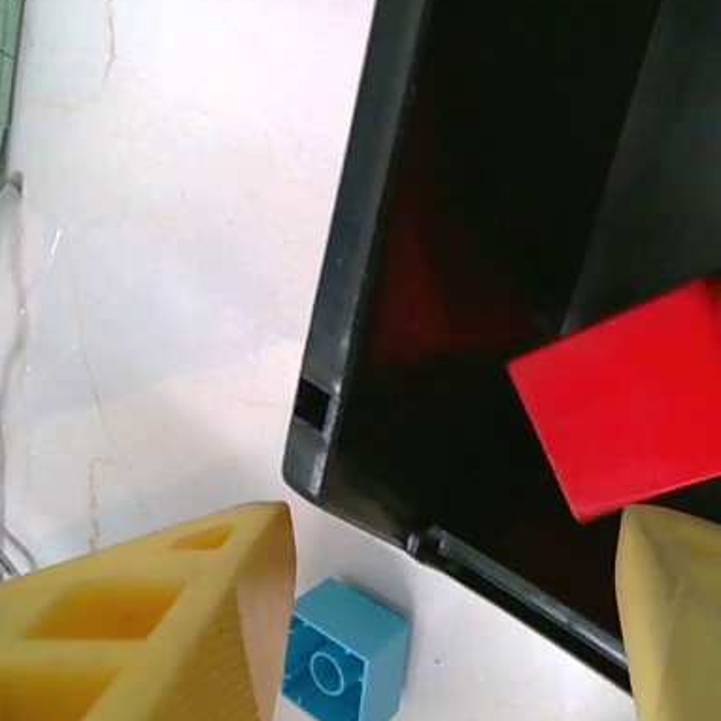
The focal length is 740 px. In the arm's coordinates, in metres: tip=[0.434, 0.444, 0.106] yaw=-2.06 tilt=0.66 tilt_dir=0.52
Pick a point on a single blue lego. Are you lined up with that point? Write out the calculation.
Single blue lego: at (346, 655)
Going straight down, the gripper lands at: (610, 424)
Offset right in the image ≈ -0.084 m
Offset up in the image ≈ -0.092 m
Image right, in the arm's axes = (cos(yaw), sin(yaw)) = (cos(-2.06), sin(-2.06)) = (-0.470, -0.883)
Image up, in the arm's axes = (-sin(yaw), cos(yaw)) = (0.883, -0.470)
Move = offset right · image right + offset up · image up = -0.084 · (-0.470, -0.883) + (-0.092) · (0.883, -0.470) = (-0.042, 0.117) m
New position = tip + move = (0.434, 0.444) + (-0.042, 0.117) = (0.392, 0.561) m
Length of the move = √((-0.042)² + 0.117²) = 0.124 m
Lined up (within 0.02 m)? 0.124 ≥ 0.02, so no
